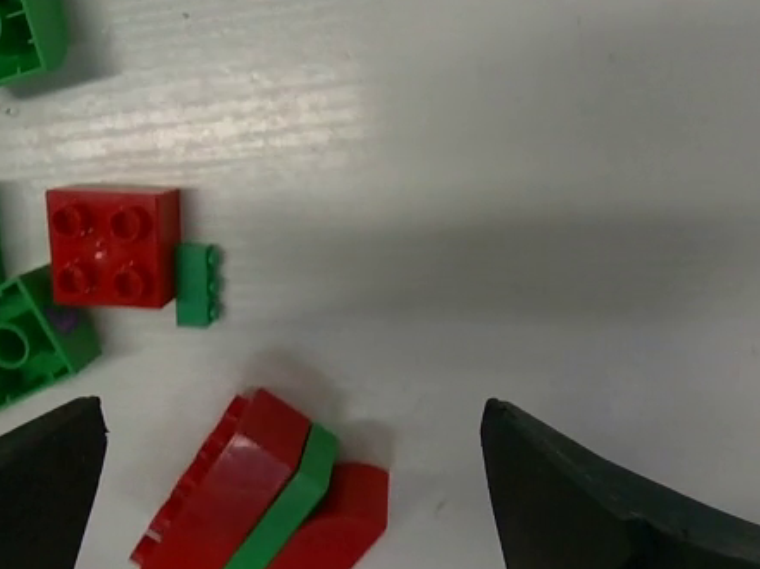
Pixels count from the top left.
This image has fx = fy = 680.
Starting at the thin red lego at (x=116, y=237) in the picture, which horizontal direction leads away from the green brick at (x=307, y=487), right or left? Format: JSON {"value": "left"}
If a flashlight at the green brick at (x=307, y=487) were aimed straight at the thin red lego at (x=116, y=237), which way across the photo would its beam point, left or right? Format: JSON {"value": "left"}
